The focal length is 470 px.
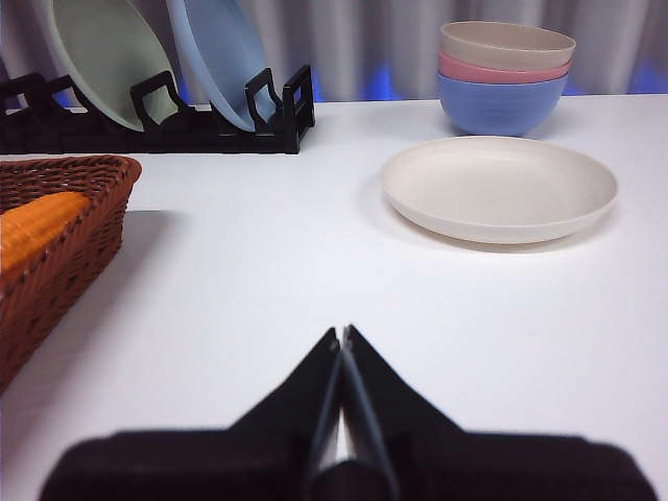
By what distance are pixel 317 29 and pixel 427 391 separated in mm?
640

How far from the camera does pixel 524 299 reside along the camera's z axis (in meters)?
0.316

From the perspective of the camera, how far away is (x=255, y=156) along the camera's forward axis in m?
0.578

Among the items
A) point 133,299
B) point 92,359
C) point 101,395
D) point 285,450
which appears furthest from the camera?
point 133,299

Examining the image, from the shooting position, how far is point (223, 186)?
50.3cm

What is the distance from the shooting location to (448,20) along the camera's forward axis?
703mm

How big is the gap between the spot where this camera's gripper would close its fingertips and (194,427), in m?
0.153

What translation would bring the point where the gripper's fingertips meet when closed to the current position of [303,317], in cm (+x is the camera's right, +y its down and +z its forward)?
(-2.7, 1.6, 18.8)

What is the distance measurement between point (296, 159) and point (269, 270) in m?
0.238

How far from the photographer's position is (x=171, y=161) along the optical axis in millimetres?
574

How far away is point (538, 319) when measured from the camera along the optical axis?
11.69 inches

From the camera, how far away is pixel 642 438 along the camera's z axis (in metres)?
0.224

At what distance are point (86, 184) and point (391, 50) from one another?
1.691 ft

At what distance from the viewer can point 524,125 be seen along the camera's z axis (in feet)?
1.769

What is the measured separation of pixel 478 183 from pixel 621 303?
191 millimetres

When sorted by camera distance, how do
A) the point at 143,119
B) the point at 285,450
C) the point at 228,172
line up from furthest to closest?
1. the point at 143,119
2. the point at 228,172
3. the point at 285,450

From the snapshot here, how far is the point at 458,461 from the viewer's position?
54 mm

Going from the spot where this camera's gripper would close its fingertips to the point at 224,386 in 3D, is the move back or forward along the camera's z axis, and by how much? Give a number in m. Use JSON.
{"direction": "forward", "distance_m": 0.141}

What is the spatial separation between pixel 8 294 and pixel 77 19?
0.466 meters

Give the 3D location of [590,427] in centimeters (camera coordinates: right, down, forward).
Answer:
(12.1, 8.7, 23.1)

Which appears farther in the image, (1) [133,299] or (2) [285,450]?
(1) [133,299]

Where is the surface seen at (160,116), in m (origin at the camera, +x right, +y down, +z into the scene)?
(-0.249, -0.182, 0.647)

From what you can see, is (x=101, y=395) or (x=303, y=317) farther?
(x=303, y=317)

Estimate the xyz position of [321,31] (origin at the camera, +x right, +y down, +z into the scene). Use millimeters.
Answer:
(-32, -337, 733)

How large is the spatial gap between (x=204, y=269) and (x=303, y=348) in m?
0.123

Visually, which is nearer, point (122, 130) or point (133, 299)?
point (133, 299)

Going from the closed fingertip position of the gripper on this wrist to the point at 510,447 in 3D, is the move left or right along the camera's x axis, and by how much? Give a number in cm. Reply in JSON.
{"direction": "right", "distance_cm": 1.9}
